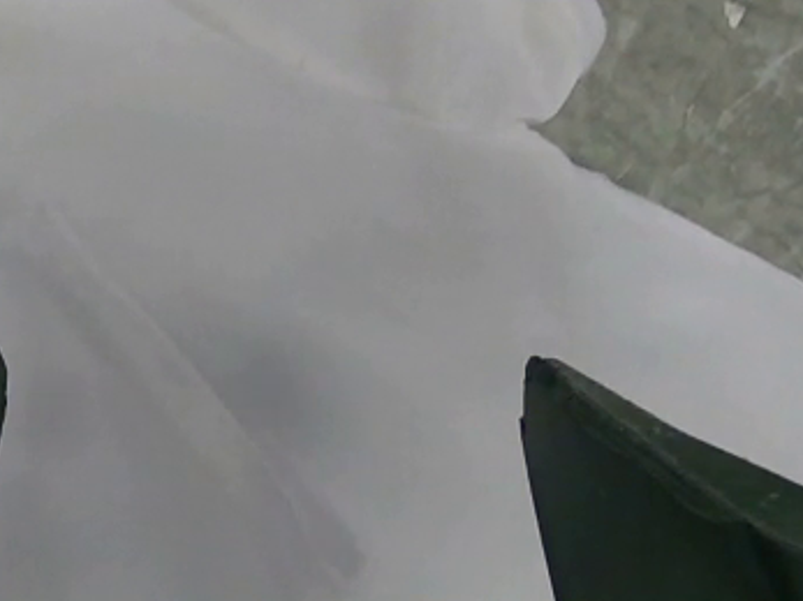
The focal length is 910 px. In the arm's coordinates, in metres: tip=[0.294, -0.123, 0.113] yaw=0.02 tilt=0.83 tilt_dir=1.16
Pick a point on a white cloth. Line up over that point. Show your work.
White cloth: pixel (126, 58)
Where the gripper would land: (114, 280)
Gap right in the picture ≈ 0.004 m
Gap up in the picture ≈ 0.058 m
Picture right, in the arm's axes = (cos(yaw), sin(yaw)) = (cos(0.02), sin(0.02)) = (1.000, 0.020)
Picture up, in the arm's axes = (-sin(yaw), cos(yaw)) = (-0.020, 1.000)
Move = gap right × picture right + gap up × picture up = 0.004 × (1.000, 0.020) + 0.058 × (-0.020, 1.000) = (0.003, 0.058) m
New position = tip + move = (0.294, -0.123) + (0.003, 0.058) = (0.297, -0.065) m
Length of the move = √(0.003² + 0.058²) = 0.058 m
Lined up already (within 0.02 m)? 0.058 ≥ 0.02, so no
